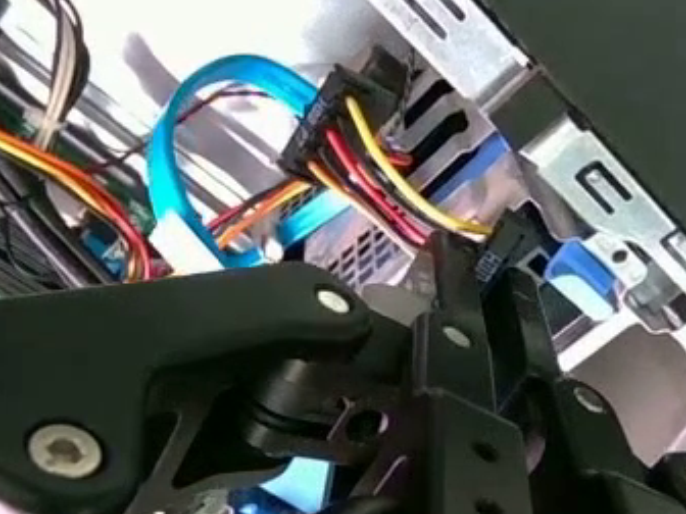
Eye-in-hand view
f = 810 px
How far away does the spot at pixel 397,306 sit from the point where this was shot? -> Its depth is about 5.2 in.
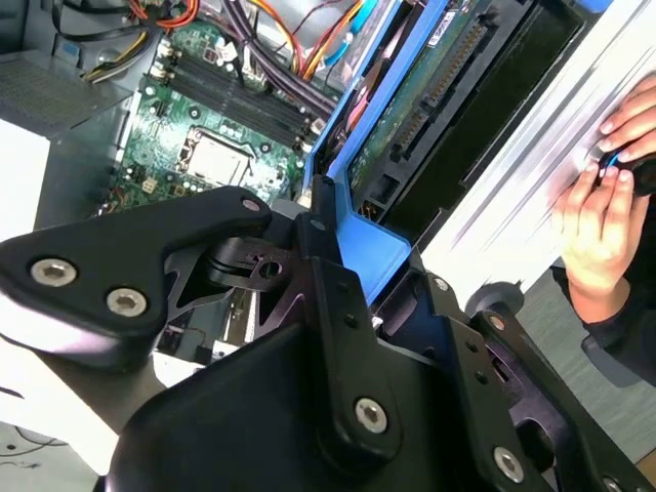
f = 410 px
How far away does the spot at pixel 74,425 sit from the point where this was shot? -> Its depth is about 2.5 in.
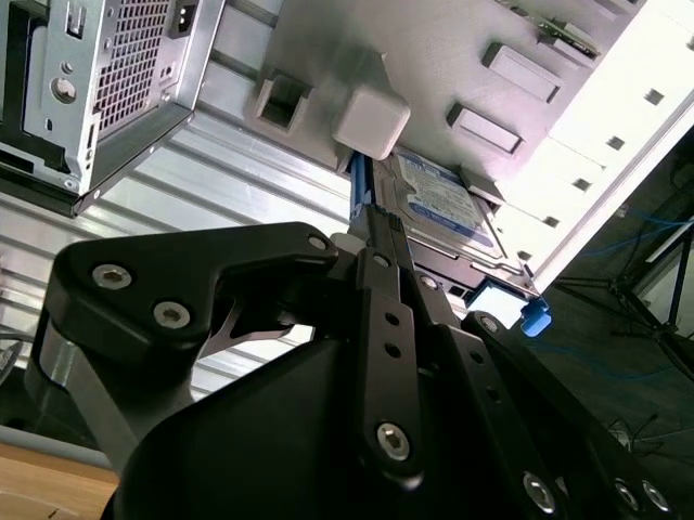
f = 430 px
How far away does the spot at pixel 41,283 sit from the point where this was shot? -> Its depth is about 16.7 in.
